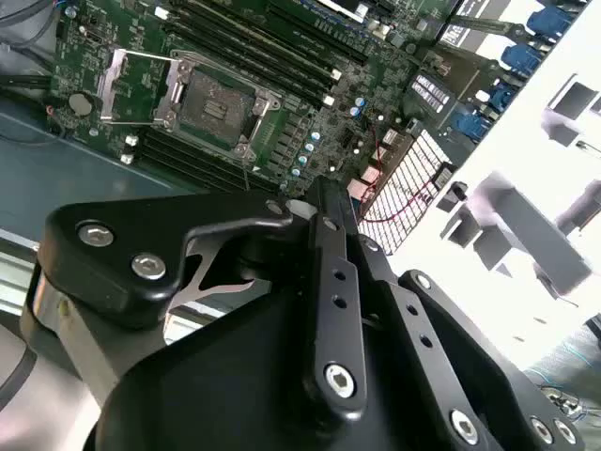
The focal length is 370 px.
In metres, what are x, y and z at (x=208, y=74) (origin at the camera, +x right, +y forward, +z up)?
(-0.078, 0.321, 0.129)

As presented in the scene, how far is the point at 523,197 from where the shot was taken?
368 mm

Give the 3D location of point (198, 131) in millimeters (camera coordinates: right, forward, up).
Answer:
(-94, 349, 87)

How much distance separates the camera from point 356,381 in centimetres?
6.4

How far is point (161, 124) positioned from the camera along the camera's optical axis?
344 millimetres

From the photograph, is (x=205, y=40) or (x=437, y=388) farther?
(x=205, y=40)

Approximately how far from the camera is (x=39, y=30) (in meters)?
0.32

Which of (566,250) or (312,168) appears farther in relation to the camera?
(312,168)

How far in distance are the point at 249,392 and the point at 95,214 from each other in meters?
0.05

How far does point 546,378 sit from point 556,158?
1.96 meters

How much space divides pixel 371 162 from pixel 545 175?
0.612 feet

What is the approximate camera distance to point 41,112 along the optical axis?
1.190 ft

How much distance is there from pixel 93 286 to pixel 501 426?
0.09 m

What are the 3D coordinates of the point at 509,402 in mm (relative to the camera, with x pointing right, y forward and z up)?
(46, 81, -39)

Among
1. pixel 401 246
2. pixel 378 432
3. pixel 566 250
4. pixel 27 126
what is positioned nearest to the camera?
pixel 378 432

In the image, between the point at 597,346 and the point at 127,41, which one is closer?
the point at 127,41

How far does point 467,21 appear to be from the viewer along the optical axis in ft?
0.87

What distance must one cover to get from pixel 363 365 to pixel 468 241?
13.58 inches

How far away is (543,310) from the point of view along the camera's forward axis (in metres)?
0.48

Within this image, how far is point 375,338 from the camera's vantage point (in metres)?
0.09

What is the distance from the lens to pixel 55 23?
0.32 m

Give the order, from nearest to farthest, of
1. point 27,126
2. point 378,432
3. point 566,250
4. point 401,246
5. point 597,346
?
1. point 378,432
2. point 401,246
3. point 566,250
4. point 27,126
5. point 597,346

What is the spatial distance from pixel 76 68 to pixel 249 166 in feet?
0.57
